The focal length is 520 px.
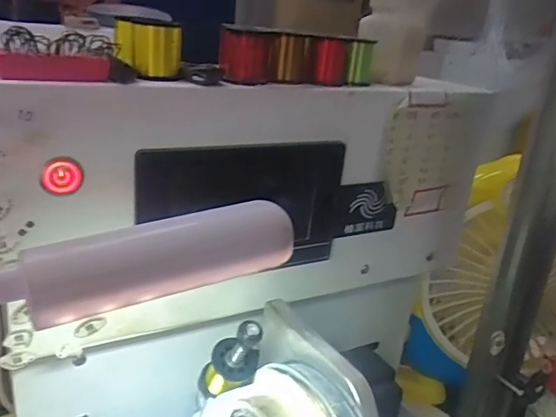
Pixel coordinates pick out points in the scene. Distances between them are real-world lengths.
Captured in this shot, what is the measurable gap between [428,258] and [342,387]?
0.196 metres

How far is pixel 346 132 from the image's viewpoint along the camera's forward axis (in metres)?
0.338

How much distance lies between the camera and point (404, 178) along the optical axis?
37.7cm

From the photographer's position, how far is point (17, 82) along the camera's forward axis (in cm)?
23.7

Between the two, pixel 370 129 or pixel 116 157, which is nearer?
pixel 116 157

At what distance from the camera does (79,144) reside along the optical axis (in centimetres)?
26.0

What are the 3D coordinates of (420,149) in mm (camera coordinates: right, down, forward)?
(102, -43, 373)

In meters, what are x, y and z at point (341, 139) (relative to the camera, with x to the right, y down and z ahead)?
(0.042, -0.045, 0.339)

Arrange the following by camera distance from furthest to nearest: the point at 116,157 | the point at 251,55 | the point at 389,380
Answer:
1. the point at 389,380
2. the point at 251,55
3. the point at 116,157

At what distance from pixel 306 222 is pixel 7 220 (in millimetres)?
178

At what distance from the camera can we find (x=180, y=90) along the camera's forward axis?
0.276 meters

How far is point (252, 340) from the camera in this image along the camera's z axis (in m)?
0.278

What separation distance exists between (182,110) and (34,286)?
163 mm

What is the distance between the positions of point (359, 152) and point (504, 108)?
0.255 meters

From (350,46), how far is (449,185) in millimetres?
139

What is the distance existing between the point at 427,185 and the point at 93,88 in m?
0.248

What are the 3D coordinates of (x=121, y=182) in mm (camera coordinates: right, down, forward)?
(-84, -14, 277)

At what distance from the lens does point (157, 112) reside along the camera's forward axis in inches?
10.76

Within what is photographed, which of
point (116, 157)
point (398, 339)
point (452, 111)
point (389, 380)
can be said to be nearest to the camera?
point (116, 157)

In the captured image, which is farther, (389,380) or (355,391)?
(389,380)

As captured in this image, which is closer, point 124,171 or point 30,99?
point 30,99

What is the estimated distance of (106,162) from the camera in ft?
0.885

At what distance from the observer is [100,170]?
0.269 m
